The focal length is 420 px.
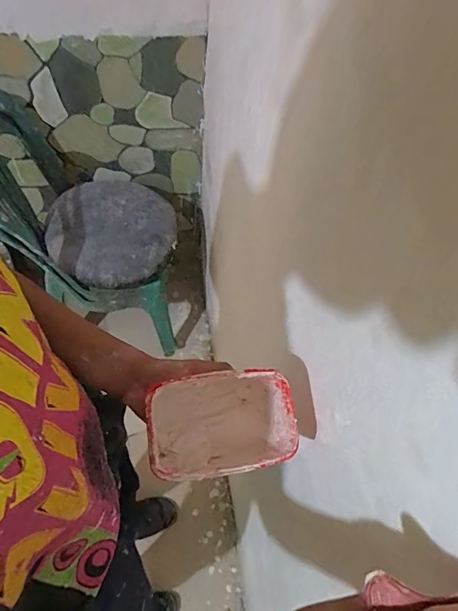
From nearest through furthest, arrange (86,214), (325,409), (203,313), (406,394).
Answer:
1. (406,394)
2. (325,409)
3. (86,214)
4. (203,313)

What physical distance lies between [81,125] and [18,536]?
3.817 feet

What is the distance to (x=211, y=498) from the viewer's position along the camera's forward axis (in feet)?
4.632

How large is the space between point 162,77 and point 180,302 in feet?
2.923

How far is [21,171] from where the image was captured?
1.304 m

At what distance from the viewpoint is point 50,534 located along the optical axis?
317 millimetres

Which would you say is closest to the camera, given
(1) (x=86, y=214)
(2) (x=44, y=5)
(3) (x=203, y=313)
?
(2) (x=44, y=5)

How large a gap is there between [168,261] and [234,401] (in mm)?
815

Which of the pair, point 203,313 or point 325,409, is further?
point 203,313

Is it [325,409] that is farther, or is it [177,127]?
[177,127]

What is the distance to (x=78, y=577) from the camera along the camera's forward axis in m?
0.372

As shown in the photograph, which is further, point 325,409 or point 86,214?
point 86,214

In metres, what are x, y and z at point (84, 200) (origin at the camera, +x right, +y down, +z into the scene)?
(-0.426, -0.309, 1.230)

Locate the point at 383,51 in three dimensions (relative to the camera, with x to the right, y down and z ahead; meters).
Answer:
(0.117, -0.193, 0.316)

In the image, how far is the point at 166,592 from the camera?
127.1 centimetres

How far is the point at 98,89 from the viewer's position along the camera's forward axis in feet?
3.633

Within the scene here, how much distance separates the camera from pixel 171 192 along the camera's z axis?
148.6 cm

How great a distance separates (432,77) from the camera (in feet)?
0.997

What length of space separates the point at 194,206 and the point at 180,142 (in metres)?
0.273

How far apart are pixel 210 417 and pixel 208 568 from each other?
107.2 cm

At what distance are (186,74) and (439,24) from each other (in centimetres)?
98.8

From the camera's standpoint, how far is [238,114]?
1.132 m

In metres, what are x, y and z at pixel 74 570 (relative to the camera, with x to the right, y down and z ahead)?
(-0.136, 0.233, 0.365)
